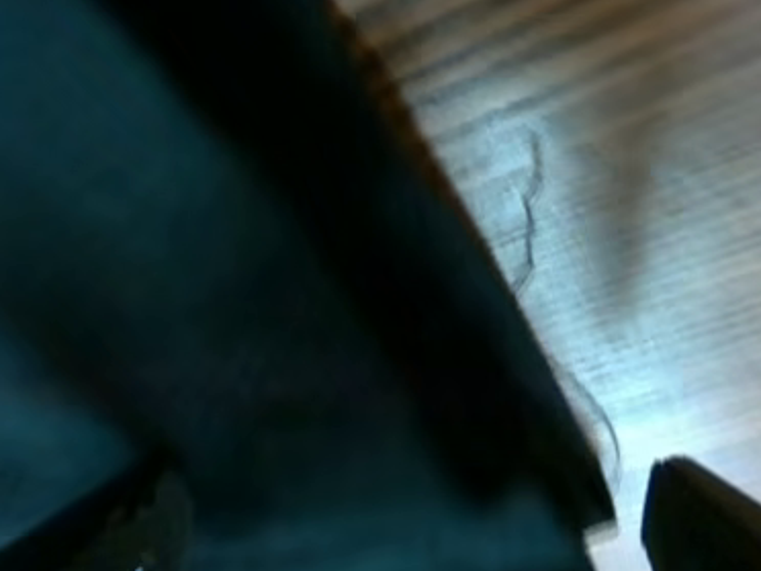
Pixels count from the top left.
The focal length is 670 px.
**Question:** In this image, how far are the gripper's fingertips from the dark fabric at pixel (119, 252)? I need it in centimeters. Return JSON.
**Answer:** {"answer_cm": 5}

